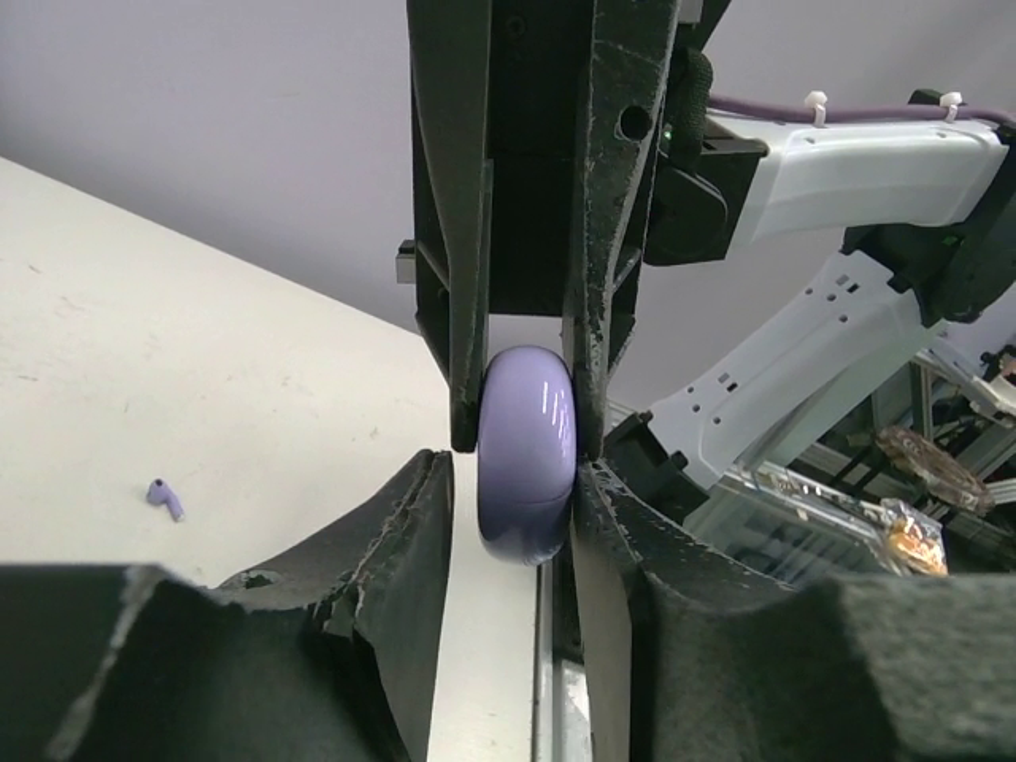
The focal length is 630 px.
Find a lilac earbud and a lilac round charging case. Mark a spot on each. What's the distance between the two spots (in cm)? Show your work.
Lilac earbud: at (165, 499), depth: about 41.5 cm
Lilac round charging case: at (526, 453), depth: about 12.0 cm
Offset in the image plane: about 24.2 cm
Depth offset = 41.5 - 12.0 = 29.5 cm
Total distance = sqrt(offset in the image plane^2 + depth offset^2) = sqrt(24.2^2 + 29.5^2) = 38.2 cm
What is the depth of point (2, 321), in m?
0.48
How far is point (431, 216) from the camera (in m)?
0.18
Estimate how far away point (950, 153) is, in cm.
33.7
